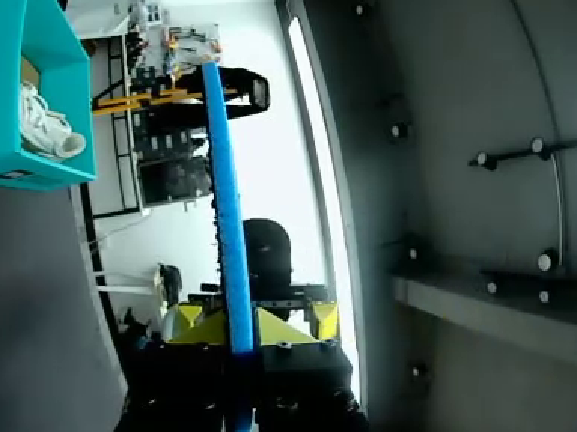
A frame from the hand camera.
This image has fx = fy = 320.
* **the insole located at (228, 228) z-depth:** 0.09 m.
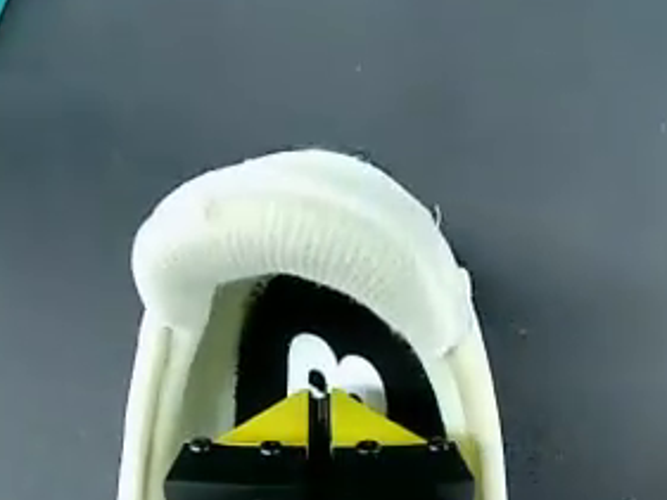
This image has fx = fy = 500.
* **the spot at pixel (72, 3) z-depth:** 0.20 m.
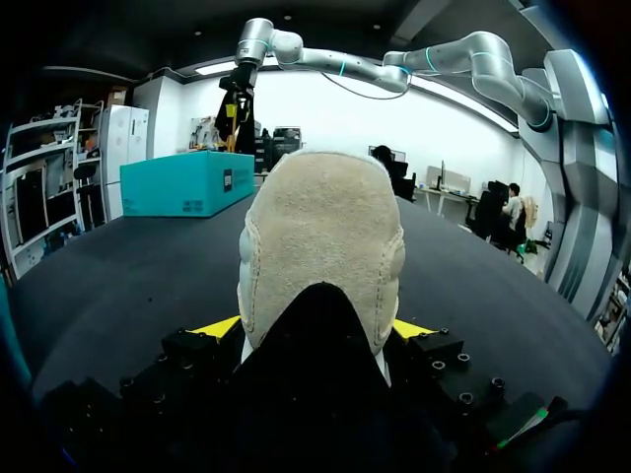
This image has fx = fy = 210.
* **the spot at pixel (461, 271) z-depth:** 0.24 m.
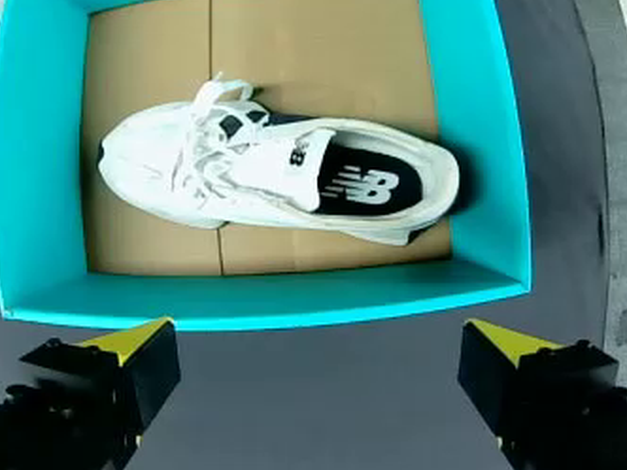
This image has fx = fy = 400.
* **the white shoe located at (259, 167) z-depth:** 0.25 m.
